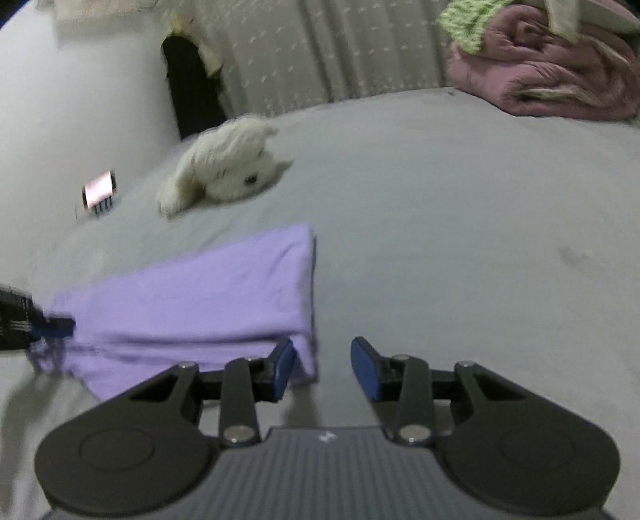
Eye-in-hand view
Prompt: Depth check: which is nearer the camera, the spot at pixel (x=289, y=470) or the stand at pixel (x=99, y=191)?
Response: spot at pixel (x=289, y=470)

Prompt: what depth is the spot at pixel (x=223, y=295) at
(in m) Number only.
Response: 0.229

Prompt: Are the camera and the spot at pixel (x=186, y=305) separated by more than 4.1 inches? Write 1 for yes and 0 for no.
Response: 1

